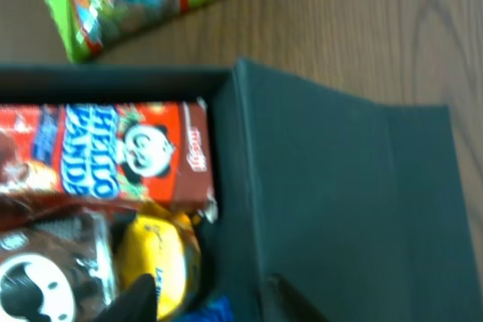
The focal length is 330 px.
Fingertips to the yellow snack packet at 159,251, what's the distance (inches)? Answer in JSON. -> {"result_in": 3.2}
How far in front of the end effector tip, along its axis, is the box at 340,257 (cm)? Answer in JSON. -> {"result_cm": 9.3}
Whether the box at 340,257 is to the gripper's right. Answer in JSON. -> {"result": true}
